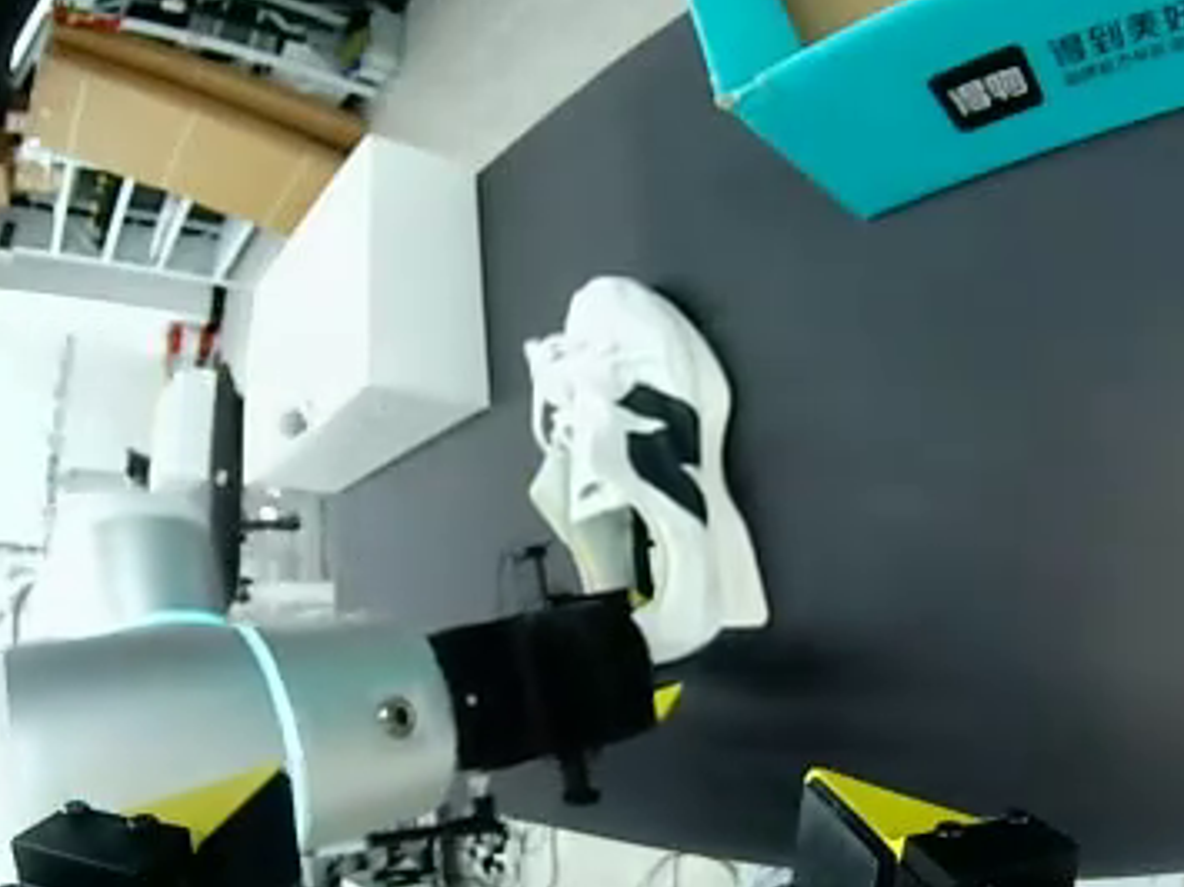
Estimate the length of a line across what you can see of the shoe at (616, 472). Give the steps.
Actual span ≈ 12.8 cm
Opposite edges: (533, 487), (720, 455)
Span in pixels = √((720 − 533)² + (487 − 455)²) = 190 px
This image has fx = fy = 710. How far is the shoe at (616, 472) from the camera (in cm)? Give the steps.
Distance = focal length × actual span ÷ span in pixels = 710 × 12.8 ÷ 190 = 47.8 cm
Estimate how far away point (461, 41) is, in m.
2.47
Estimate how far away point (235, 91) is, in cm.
272.3
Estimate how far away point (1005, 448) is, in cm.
33.1
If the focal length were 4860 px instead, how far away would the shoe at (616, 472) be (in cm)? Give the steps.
Distance = focal length × actual span ÷ span in pixels = 4860 × 12.8 ÷ 190 = 327.4 cm
